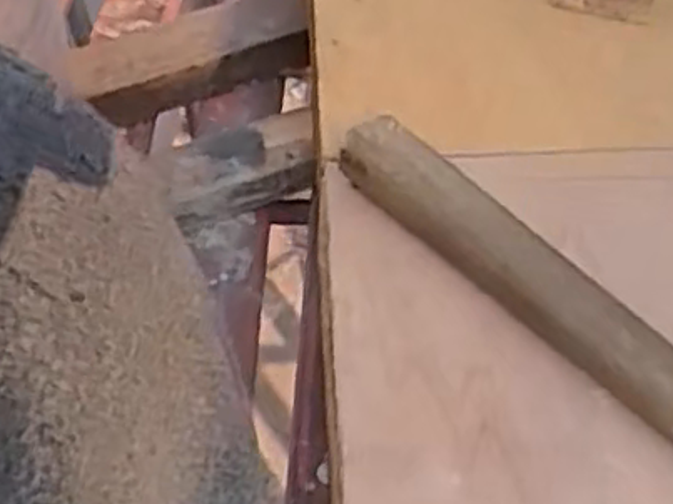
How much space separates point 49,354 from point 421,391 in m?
0.301

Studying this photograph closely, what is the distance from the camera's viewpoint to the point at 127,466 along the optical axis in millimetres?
201

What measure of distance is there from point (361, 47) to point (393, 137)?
0.128 m

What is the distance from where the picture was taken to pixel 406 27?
635 mm

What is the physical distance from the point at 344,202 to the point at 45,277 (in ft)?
1.257

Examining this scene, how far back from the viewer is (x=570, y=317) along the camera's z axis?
1.475ft

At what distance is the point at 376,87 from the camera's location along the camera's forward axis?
0.606 metres

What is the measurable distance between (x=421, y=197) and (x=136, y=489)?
31.7cm

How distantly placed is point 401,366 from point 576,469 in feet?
0.303

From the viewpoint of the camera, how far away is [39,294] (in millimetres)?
168

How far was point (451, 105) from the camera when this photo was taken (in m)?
0.589

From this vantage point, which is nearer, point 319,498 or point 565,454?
point 565,454

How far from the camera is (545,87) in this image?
1.935 ft

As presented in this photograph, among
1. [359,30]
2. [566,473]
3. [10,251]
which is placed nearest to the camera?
[10,251]

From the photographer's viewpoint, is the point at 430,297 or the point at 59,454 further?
the point at 430,297

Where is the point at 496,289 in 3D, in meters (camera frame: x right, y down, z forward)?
(0.078, 0.018, 0.481)

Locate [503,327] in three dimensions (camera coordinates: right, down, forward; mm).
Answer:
(81, 37, 476)

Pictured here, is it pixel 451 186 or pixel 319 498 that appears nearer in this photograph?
pixel 451 186

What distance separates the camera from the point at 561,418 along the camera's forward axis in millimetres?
441

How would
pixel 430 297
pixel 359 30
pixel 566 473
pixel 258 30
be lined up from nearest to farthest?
pixel 566 473
pixel 430 297
pixel 359 30
pixel 258 30

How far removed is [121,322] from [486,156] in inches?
16.07

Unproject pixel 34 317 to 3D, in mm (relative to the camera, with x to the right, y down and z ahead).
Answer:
(-48, 11, 167)

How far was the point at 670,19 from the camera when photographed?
2.145 feet
